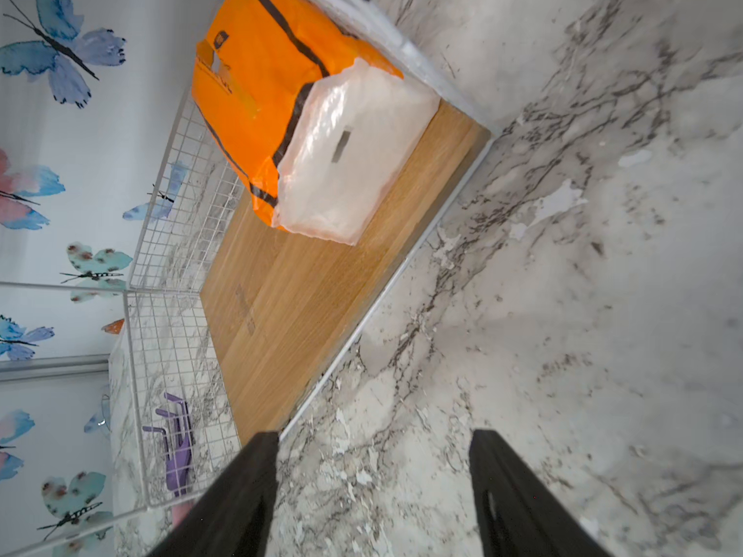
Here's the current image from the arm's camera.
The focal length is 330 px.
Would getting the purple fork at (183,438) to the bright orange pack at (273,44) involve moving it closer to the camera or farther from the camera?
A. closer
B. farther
A.
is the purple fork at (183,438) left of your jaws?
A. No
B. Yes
B.
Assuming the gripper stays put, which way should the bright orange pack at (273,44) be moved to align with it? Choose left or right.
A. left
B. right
B.
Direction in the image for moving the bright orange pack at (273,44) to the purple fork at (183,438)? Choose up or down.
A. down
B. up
A.
